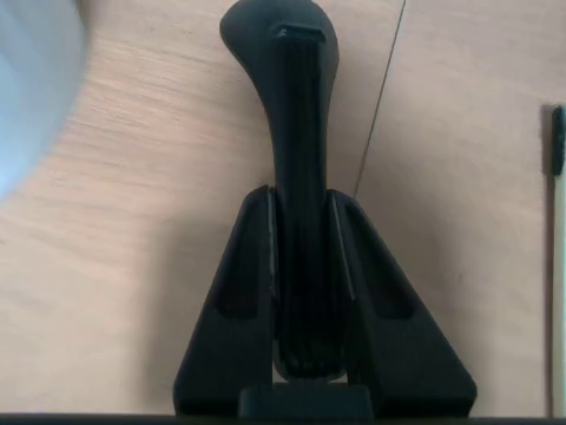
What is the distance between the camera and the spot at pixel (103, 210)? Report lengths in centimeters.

The spot at pixel (103, 210) sits about 15.8 centimeters away.

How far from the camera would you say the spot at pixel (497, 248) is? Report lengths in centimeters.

Depth: 16.5 centimeters.

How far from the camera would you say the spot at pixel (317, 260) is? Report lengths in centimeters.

Roughly 11.2 centimeters.

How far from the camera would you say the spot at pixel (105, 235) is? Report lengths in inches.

6.2 inches, roughly.

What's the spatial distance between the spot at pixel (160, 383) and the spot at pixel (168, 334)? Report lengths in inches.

Best guess: 0.7 inches.

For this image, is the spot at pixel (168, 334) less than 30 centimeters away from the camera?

Yes

